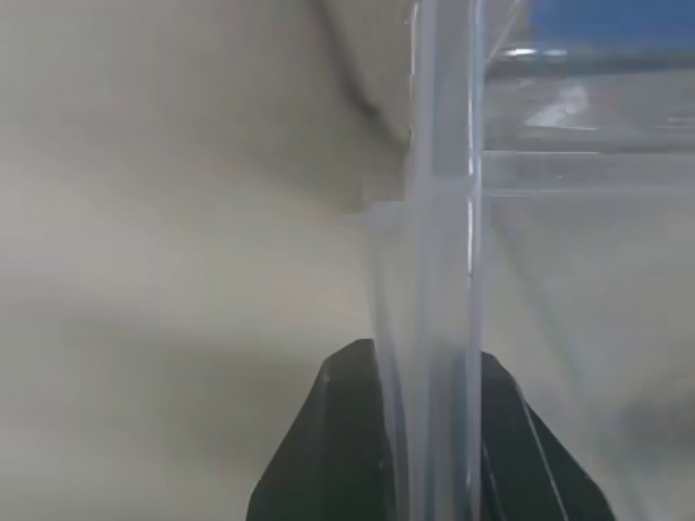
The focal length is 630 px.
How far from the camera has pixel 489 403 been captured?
7.3cm

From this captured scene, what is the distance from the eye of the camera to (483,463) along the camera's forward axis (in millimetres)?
67

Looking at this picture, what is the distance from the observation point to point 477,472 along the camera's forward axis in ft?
0.22

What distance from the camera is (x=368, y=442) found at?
0.218ft

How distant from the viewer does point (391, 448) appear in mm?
66

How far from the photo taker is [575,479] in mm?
65

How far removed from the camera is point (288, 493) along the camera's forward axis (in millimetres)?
63
